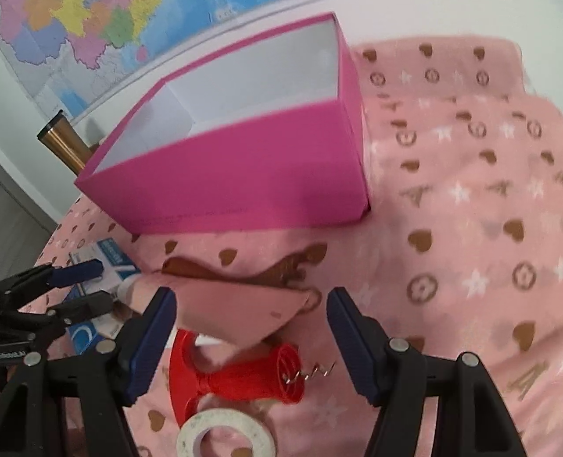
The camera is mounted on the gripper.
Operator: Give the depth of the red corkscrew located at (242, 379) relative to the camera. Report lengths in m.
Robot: 0.130 m.
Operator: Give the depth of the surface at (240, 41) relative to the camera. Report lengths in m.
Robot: 0.290 m.
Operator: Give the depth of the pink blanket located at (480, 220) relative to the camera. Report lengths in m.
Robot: 0.155 m.
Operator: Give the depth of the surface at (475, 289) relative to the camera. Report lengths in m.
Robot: 0.132 m.
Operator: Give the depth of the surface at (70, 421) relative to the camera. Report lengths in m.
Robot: 0.145 m.
